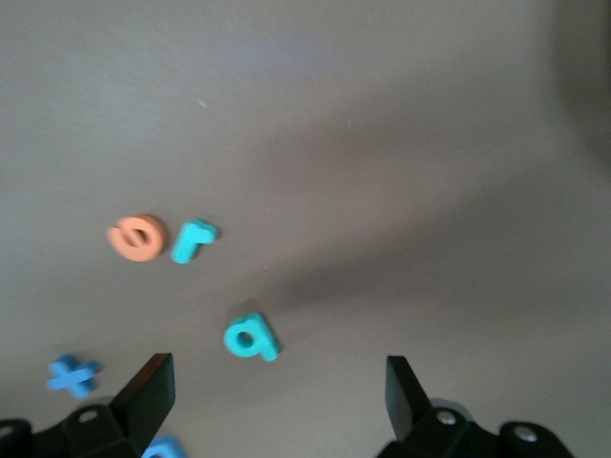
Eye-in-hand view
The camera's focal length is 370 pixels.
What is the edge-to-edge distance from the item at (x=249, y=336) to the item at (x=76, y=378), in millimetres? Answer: roughly 87 millimetres
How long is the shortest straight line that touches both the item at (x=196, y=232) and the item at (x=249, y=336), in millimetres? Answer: roughly 44 millimetres
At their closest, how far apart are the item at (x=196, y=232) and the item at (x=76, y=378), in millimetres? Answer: roughly 97 millimetres
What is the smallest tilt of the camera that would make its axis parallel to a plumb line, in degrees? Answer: roughly 19°
